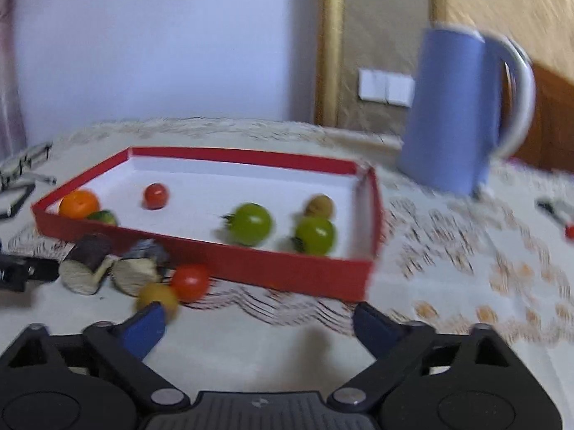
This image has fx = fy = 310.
<question>Does the yellowish round fruit @ (157,292) miss out on being the less distant of it and the blue kettle from the lens?</question>
<answer>No.</answer>
<question>Hauling the green fruit @ (250,225) over to the blue kettle, which side of the green fruit @ (250,225) is the trailing side, left or right?</question>
<answer>Left.</answer>
<question>If the camera moved only as far as the blue kettle is away, would it still fall short of the yellowish round fruit @ (157,292)?</question>
<answer>No.</answer>
<question>To move the green fruit @ (250,225) onto the spot of the yellowish round fruit @ (157,292) by the shortest path, which way does it go in the image, left or right?</question>
<answer>Left.</answer>
<question>To grab the yellowish round fruit @ (157,292) from the side while staying clear of the blue kettle, approach from its right or left side, camera's view?</question>
<answer>Left.</answer>
